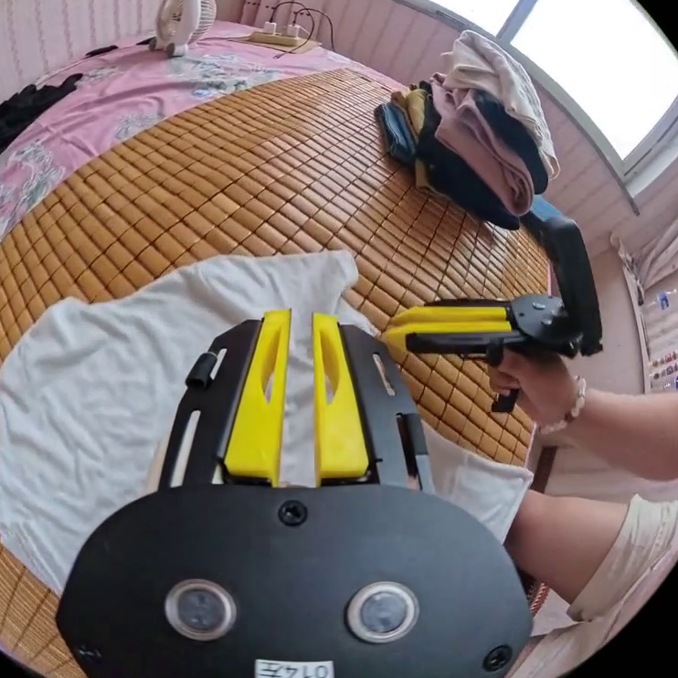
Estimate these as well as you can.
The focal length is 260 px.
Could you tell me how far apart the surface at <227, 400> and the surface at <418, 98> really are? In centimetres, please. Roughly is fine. 70
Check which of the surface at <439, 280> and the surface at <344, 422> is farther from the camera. surface at <439, 280>
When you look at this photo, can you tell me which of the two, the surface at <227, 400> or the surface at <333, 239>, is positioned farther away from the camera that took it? surface at <333, 239>
